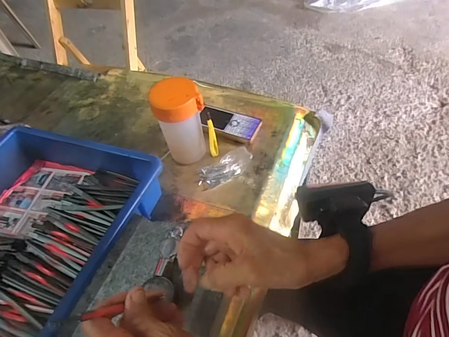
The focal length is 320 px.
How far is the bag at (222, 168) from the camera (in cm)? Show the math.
Edge pixels: (198, 185), (251, 153)
Real size across the view ≈ 10.0 cm
Size in pixels = √((251 - 198)² + (185 - 153)²) = 62 px
Distance = focal length × real size / size in pixels = 320 × 10.0 / 62 = 51.6 cm
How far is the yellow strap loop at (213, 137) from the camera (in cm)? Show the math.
Edge pixels: (209, 112), (215, 157)
Real size across the view ≈ 7.1 cm
Size in pixels = √((215 - 209)² + (157 - 112)²) = 45 px
Distance = focal length × real size / size in pixels = 320 × 7.1 / 45 = 50.5 cm
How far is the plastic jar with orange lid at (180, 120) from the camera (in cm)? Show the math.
Edge pixels: (164, 78), (200, 159)
Real size across the view ≈ 13.6 cm
Size in pixels = √((200 - 164)² + (159 - 78)²) = 89 px
Distance = focal length × real size / size in pixels = 320 × 13.6 / 89 = 48.9 cm
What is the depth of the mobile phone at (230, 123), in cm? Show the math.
Edge pixels: (200, 115), (258, 130)
Real size across the view ≈ 10.8 cm
Size in pixels = √((258 - 200)² + (130 - 115)²) = 60 px
Distance = focal length × real size / size in pixels = 320 × 10.8 / 60 = 57.6 cm
